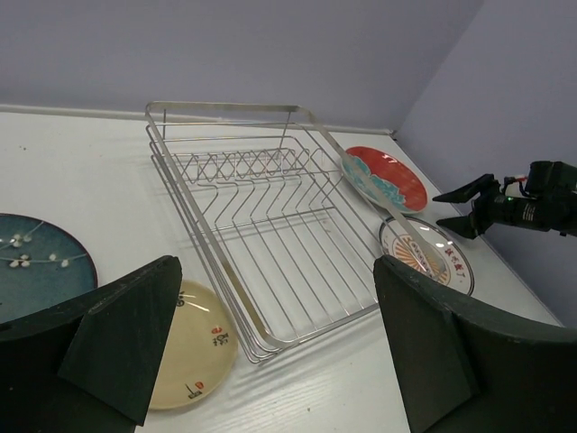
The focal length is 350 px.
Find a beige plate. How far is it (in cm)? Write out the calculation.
Position in the image: (201, 349)
Opposite edges: (186, 404), (215, 296)
Apparent size = √((215 − 186)² + (404 − 296)²) = 112 px
True size ≈ 13.0 cm
Depth = focal length × true size ÷ apparent size = 350 × 13.0 ÷ 112 = 40.6 cm
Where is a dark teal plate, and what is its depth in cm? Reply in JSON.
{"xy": [47, 268], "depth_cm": 39.1}
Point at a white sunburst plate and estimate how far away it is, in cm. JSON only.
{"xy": [457, 275], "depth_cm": 66.8}
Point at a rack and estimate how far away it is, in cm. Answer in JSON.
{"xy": [281, 230], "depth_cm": 58.7}
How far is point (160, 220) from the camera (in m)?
0.509
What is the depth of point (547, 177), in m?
0.579
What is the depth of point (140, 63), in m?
0.608
